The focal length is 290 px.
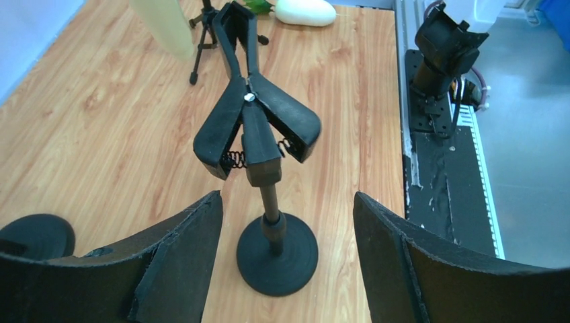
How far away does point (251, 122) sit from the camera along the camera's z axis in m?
0.116

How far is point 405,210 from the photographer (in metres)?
0.428

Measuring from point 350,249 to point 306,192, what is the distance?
104 mm

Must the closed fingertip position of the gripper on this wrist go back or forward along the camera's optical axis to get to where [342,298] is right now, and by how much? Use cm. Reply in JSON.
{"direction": "forward", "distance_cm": 21.8}

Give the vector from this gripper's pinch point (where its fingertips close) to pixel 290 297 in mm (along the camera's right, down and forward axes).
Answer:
(1, 151, 218)

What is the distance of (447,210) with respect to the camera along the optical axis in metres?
0.423

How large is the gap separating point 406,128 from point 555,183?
9.30 inches

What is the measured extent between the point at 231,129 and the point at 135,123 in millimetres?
456

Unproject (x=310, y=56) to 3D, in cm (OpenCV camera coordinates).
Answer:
(4.1, -21.5, 58.1)

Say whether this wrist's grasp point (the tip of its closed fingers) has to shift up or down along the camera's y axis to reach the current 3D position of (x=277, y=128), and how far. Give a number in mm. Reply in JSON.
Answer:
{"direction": "up", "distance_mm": 32}

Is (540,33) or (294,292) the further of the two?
(540,33)

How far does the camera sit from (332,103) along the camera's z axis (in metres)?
0.523

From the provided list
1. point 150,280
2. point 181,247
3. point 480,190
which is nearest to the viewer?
point 150,280

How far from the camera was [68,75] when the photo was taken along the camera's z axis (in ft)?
1.796

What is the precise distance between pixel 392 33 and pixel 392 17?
0.195ft

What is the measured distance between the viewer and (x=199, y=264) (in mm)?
108

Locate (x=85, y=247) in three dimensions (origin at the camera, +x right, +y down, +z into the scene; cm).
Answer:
(-28.1, 11.5, 39.3)

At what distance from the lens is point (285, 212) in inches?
16.22

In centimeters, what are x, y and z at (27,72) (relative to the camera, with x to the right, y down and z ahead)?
(-50.4, -17.6, 55.1)

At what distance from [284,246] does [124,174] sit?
10.81 inches

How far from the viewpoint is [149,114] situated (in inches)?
19.92

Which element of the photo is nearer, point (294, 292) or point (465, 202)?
point (294, 292)

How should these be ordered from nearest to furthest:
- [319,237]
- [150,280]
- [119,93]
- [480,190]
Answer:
[150,280] < [319,237] < [480,190] < [119,93]

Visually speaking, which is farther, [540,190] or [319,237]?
[540,190]

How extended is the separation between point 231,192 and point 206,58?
0.984 ft

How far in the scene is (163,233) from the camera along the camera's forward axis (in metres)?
0.089

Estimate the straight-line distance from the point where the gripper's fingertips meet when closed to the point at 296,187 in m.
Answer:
0.293
